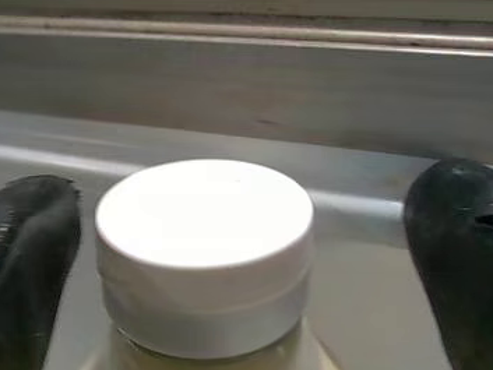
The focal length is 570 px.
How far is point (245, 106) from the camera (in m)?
0.13
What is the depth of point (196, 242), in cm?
8.2
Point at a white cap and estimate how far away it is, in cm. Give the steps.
Position in the image: (204, 240)
Opposite edges: (98, 262), (311, 255)
Apparent size = √((311 − 98)² + (262 − 255)²) = 213 px
Real size ≈ 3.2 cm
Depth = focal length × real size ÷ apparent size = 570 × 3.2 ÷ 213 = 8.6 cm
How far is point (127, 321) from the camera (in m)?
0.08
